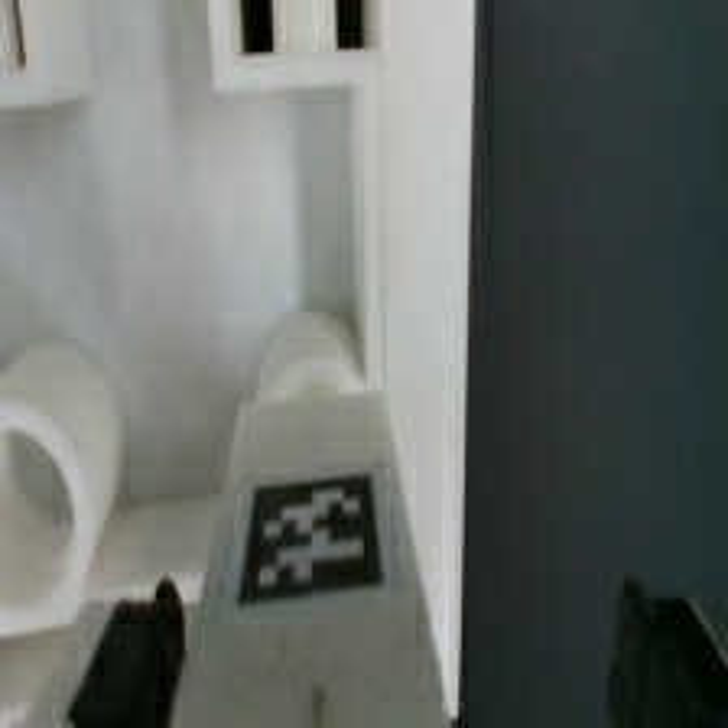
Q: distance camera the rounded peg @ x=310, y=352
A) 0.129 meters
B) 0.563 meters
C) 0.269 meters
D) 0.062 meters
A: A)
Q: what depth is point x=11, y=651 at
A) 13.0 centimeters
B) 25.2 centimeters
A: A)
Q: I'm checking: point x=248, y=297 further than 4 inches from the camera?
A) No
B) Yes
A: B)
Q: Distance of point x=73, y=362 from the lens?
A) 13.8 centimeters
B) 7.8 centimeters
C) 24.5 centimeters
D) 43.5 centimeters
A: A)
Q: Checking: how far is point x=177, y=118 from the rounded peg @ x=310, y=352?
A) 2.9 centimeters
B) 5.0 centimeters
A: B)
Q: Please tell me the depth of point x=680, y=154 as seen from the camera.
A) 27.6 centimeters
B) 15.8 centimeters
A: B)
